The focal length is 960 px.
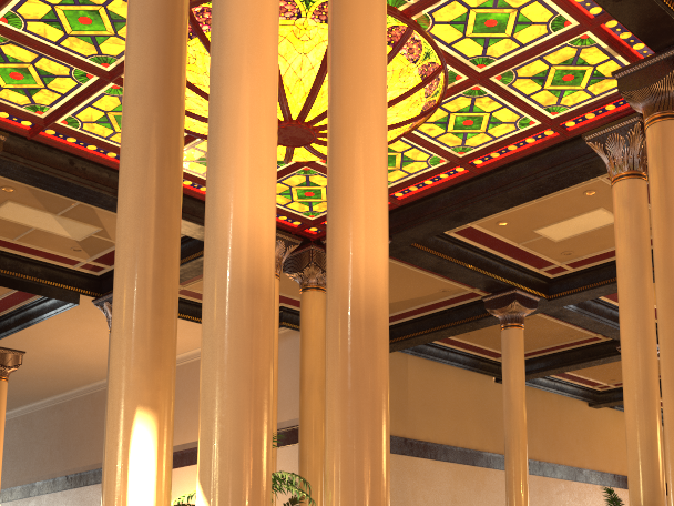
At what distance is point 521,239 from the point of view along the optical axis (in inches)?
539

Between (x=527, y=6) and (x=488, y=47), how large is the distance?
664 millimetres

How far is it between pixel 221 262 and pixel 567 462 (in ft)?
60.9

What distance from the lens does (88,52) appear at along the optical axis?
949 cm

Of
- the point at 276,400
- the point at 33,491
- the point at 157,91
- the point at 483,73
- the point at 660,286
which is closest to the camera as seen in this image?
the point at 157,91

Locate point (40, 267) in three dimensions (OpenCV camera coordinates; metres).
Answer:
(-4.30, 0.26, 14.55)

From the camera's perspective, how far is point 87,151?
1129 centimetres

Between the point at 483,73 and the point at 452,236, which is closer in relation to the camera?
the point at 483,73

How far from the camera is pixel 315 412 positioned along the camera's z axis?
40.9 ft

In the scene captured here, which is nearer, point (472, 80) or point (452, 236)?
point (472, 80)

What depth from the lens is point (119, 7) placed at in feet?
29.0

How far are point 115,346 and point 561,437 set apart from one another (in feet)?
59.4

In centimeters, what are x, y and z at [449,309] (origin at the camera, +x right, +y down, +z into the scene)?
(194, 95, 1656)

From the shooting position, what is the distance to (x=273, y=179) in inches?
197

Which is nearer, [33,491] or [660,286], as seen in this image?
[660,286]

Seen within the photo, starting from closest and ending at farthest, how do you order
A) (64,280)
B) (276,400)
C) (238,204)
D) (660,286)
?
1. (238,204)
2. (660,286)
3. (276,400)
4. (64,280)

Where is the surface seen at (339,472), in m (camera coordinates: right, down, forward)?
(0.02, 1.14, 4.95)

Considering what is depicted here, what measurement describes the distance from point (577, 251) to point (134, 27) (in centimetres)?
954

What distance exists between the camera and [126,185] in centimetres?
555

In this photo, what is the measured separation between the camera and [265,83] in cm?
511

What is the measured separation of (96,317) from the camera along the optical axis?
57.3 ft

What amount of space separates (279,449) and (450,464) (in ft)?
12.6

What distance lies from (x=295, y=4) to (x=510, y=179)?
13.1 ft
